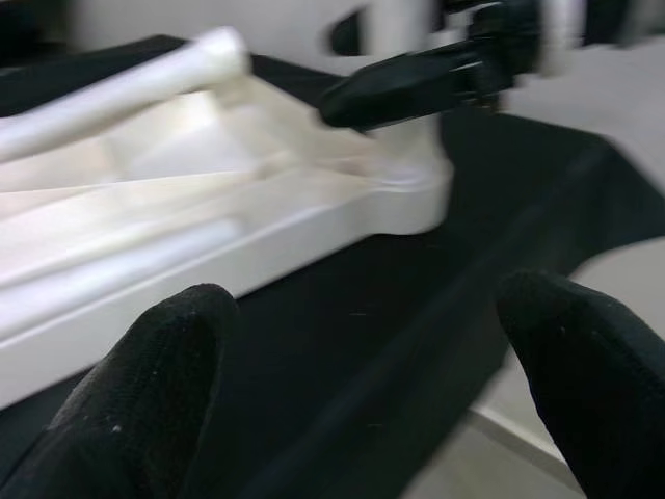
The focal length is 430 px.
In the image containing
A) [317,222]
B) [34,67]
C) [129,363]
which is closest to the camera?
[129,363]

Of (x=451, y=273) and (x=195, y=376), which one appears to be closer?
(x=195, y=376)

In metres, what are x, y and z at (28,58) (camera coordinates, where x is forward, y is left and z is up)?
(0.909, 0.675, 0.429)

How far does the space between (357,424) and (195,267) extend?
0.121 meters

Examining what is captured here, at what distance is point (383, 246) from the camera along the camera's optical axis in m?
0.302

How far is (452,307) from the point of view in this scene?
25.9 cm

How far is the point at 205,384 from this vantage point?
0.267 feet

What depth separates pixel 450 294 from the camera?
26.5 cm

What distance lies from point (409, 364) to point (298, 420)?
0.230 ft

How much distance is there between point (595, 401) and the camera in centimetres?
7.1

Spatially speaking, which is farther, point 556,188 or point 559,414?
point 556,188

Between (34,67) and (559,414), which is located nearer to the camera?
(559,414)

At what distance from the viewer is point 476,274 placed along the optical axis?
27.6 centimetres

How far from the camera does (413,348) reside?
0.238m

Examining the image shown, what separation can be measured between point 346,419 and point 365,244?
0.426 ft

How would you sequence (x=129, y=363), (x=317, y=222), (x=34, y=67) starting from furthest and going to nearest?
(x=34, y=67), (x=317, y=222), (x=129, y=363)

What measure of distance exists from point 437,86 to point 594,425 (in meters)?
0.135

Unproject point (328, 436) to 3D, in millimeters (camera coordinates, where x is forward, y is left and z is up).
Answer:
(202, 4, -87)

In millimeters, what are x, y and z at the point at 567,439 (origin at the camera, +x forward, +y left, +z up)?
(78, -43, -34)

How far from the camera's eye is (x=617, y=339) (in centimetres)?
6.8

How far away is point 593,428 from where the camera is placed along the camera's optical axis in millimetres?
72

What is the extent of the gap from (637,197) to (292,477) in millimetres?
378

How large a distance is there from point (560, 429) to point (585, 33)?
0.170 metres
